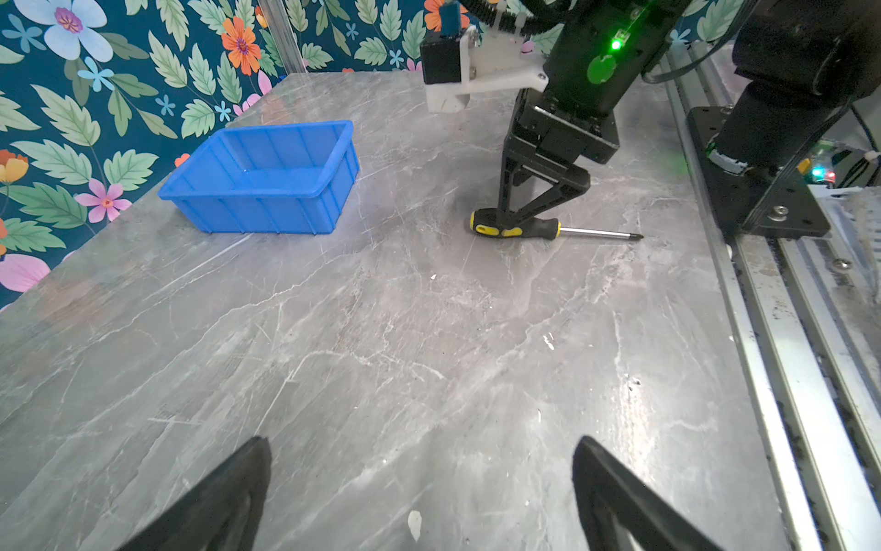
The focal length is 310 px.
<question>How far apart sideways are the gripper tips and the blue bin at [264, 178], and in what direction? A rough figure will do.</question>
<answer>left: 22 cm</answer>
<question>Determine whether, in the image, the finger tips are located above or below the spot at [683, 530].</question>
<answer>above</answer>
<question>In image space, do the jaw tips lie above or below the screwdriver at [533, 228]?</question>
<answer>below</answer>
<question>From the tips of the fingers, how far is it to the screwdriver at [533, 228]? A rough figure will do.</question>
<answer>25 cm</answer>
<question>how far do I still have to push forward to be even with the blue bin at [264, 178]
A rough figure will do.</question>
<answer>39 cm</answer>
